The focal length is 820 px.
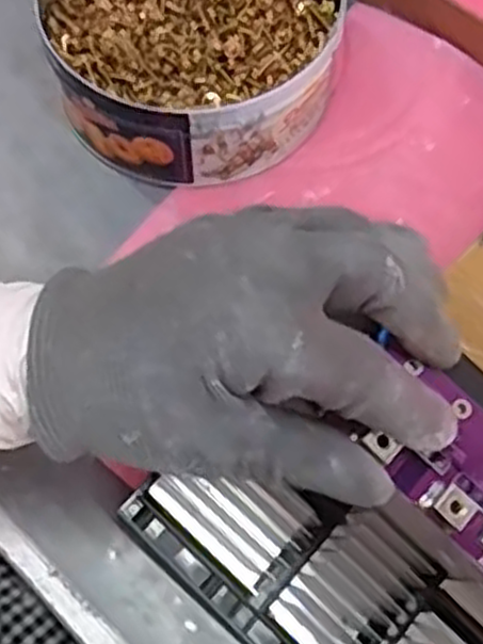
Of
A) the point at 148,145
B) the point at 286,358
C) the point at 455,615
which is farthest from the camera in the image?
the point at 148,145

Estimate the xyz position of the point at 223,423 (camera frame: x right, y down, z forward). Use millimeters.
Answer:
(-5, 30, 244)

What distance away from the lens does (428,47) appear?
43.0 centimetres

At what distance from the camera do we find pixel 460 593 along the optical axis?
31.5 cm

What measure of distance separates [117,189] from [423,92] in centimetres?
16.6

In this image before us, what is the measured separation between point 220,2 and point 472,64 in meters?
0.14

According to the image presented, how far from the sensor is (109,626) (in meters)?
0.34

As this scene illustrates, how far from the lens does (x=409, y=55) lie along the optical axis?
430 millimetres

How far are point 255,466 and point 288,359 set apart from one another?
0.137 feet

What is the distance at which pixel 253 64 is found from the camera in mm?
394

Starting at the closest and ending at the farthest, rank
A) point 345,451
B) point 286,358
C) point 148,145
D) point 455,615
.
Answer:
point 286,358 < point 345,451 < point 455,615 < point 148,145

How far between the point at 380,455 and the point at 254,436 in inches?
1.62

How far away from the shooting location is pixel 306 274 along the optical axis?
0.787ft

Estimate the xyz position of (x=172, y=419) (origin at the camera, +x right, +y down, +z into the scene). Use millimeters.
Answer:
(-20, 29, 241)

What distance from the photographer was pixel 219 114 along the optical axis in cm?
36.3

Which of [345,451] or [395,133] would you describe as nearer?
[345,451]

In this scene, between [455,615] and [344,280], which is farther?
[455,615]

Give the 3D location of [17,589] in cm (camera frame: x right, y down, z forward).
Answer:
(-13.3, 15.9, 48.8)

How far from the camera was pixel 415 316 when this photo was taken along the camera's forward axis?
25.7 centimetres

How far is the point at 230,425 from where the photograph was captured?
0.24 m

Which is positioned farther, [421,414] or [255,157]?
[255,157]

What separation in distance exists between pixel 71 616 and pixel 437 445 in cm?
17.9

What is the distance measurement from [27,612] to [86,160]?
266 millimetres
